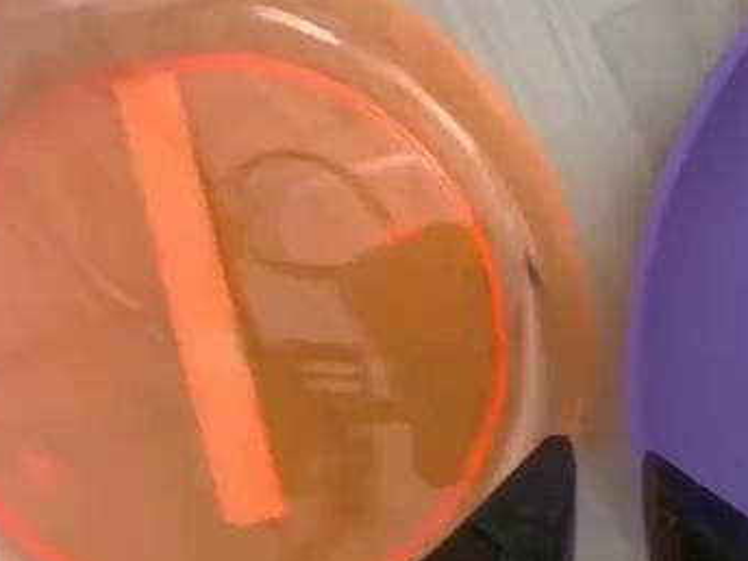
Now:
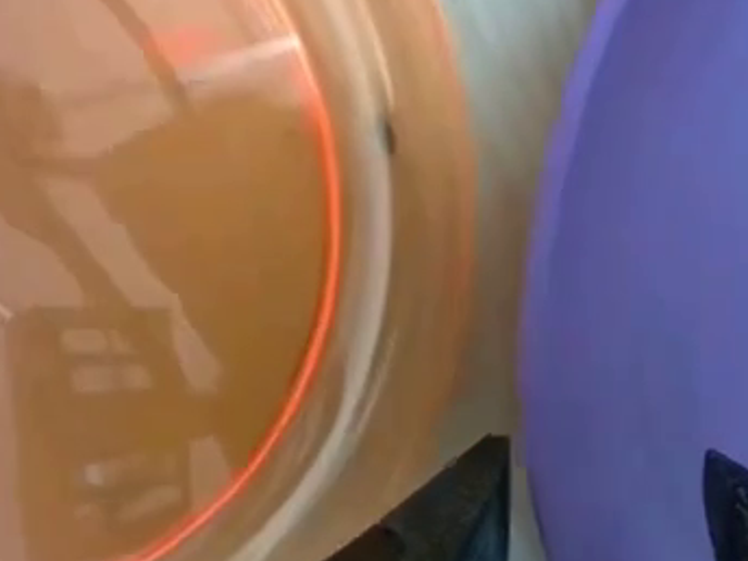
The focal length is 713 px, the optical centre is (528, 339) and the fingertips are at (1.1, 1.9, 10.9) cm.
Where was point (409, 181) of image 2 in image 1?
[548, 304]
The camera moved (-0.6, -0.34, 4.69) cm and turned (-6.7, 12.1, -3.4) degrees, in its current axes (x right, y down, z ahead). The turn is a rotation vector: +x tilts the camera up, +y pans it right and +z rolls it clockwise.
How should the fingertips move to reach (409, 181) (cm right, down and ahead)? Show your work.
Match in image 1: (548, 304)
Lens distortion: small
Without the rotation = (548, 304) rotated by (6.7, -12.1, 3.4) degrees = (400, 215)
Shift in y = 215 - 181 = 34 px
Pixels from centre = 215 - 339 = -124 px
Depth = (focal length · move down - pixels from centre · move ahead) / shift = (713 · (-0.34) - (-124) · 4.69) / 34 = (-242.42 - (-581.56)) / 34 = 339.14 / 34 = 10.0 cm
Right of the camera = (x - centre x) · depth / focal length = (409 - 528) · 10.0 / 713 = -1.7 cm
Down from the camera = (y - centre y) · depth / focal length = (181 - 339) · 10.0 / 713 = -2.2 cm
From the fingertips = (right, down, depth) - fingertips = (-1.7, -2.2, 10.0) - (1.1, 1.9, 10.9) = (-2.8, -4.1, -0.9) cm
Between the fingers? no
